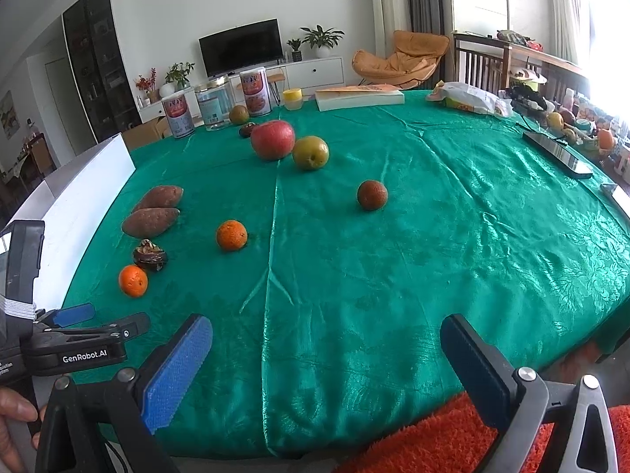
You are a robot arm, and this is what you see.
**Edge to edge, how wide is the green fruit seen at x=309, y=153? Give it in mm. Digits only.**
49

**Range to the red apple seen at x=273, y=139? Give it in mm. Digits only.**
374

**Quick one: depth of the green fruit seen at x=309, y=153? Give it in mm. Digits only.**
345

